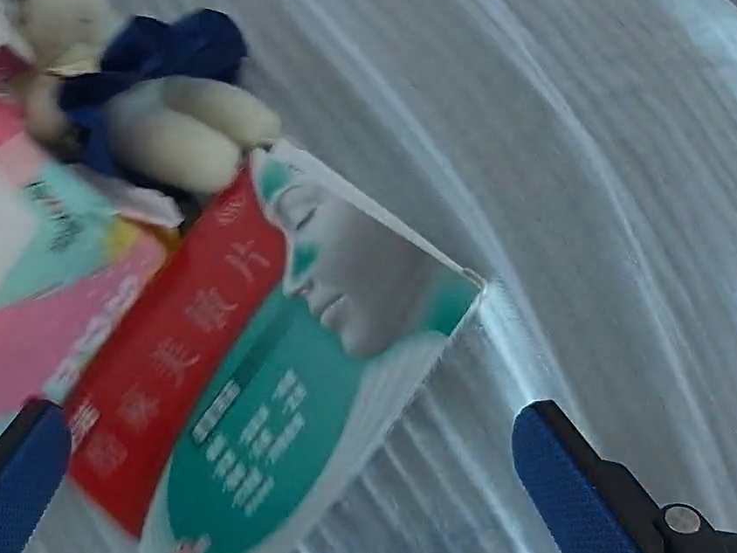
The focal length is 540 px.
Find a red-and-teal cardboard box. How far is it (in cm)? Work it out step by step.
Pixel: (266, 362)
Endpoints: (143, 293), (366, 459)
Span in the image = √((366 - 143)² + (459 - 293)²) = 278 px
True span ≈ 6.8 cm
Depth = focal length × true span / span in the image = 540 × 6.8 / 278 = 13.2 cm
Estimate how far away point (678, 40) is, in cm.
14.4
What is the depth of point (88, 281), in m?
0.12
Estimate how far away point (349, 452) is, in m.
0.12
